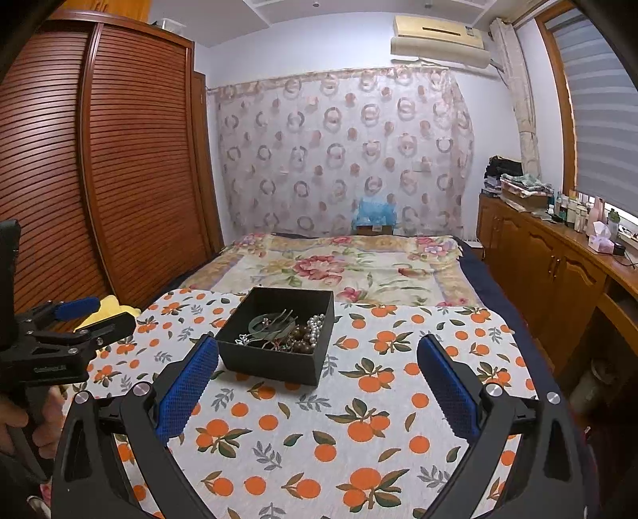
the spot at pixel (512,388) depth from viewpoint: 20.7 cm
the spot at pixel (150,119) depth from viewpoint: 80.0 cm
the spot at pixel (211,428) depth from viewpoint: 21.4 cm
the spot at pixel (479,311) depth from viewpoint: 34.9 cm
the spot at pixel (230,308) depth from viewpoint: 43.0 cm
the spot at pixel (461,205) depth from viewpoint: 185.1 cm
